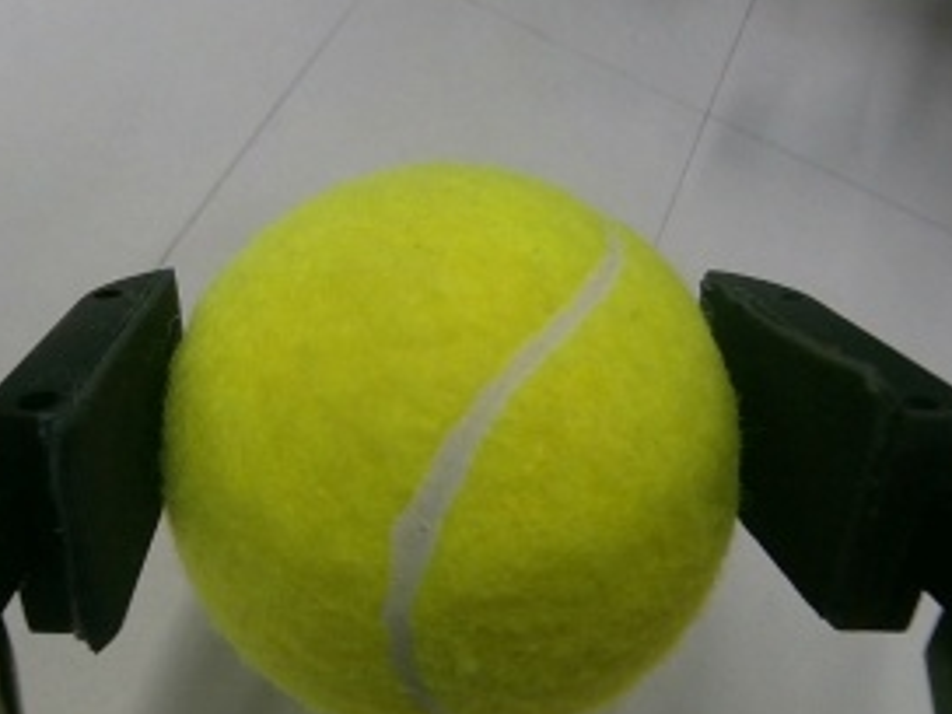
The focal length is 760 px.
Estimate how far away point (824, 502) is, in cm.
8.5
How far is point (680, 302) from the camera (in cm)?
8.7
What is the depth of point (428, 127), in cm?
17.9
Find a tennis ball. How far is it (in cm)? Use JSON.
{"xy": [453, 467], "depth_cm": 7.4}
